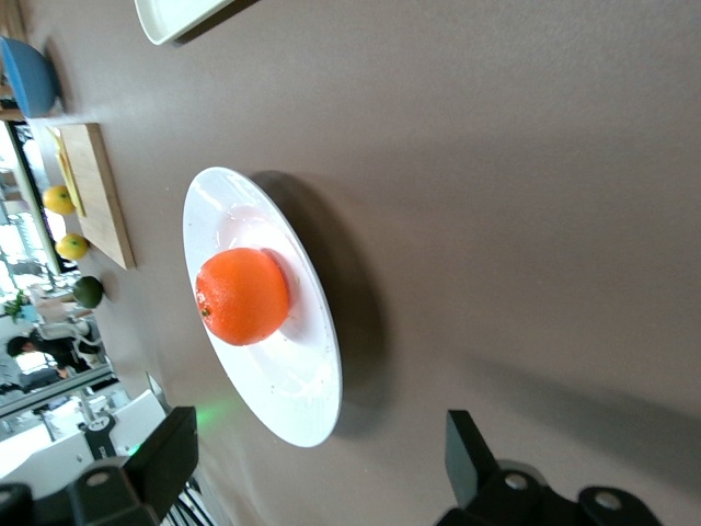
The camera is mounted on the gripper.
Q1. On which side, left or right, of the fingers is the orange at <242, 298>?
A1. Left.

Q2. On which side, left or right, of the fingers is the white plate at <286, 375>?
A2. Left.

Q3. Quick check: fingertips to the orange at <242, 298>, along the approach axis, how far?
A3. 13.9 cm.

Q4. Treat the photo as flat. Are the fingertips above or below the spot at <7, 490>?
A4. Above.

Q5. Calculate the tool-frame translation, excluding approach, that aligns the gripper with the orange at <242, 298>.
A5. 6.6 cm to the left; 2.0 cm up.

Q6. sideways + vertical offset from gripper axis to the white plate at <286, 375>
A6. 4.5 cm to the left; 5.8 cm down.

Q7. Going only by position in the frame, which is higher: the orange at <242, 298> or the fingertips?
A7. The orange at <242, 298>.

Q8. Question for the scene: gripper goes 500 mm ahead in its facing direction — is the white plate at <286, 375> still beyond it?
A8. No.

